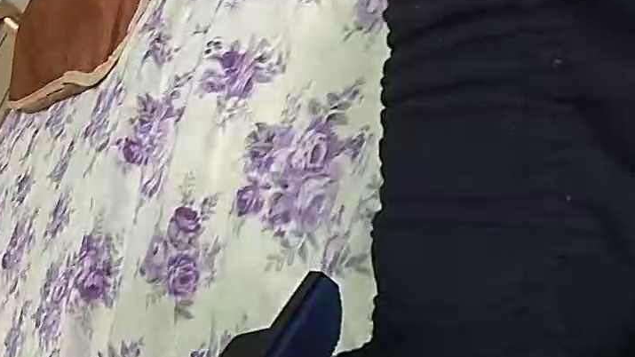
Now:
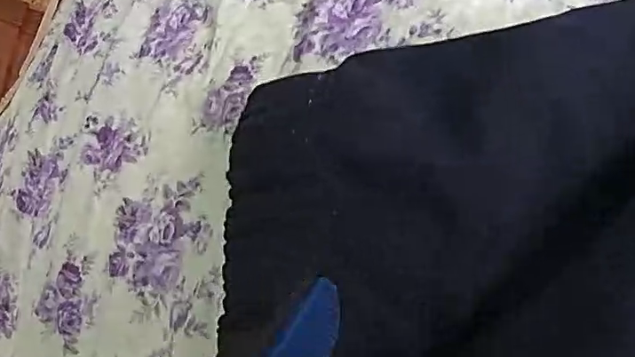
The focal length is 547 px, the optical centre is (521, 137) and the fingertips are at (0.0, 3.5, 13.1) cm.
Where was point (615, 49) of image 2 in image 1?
out of view
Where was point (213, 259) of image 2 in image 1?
[370, 175]
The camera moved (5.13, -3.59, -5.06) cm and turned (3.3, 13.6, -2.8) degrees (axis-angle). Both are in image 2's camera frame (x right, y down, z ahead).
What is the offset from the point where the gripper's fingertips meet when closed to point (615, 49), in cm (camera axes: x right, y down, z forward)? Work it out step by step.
In image 1: out of view, so can't triangulate
Depth ≈ 19.6 cm
Right of the camera = (x - centre x) × depth / focal length = (615 - 521) × 19.6 / 547 = 3.4 cm
Down from the camera = (y - centre y) × depth / focal length = (49 - 137) × 19.6 / 547 = -3.2 cm
From the fingertips = (right, down, depth) - fingertips = (3.4, -3.2, 19.6) - (0.0, 3.5, 13.1) = (3.4, -6.7, 6.5) cm
Would closing now pinch that exact spot? no
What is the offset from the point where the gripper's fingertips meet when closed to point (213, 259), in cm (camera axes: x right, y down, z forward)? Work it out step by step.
In image 1: (370, 175)
Lens distortion: too large to triangulate
Depth ≈ 21.8 cm
Right of the camera ≈ -14.2 cm
Down from the camera ≈ 5.6 cm
From the fingertips = (right, down, depth) - fingertips = (-14.2, 5.6, 21.8) - (0.0, 3.5, 13.1) = (-14.2, 2.1, 8.7) cm
Would closing now pinch that exact spot? no
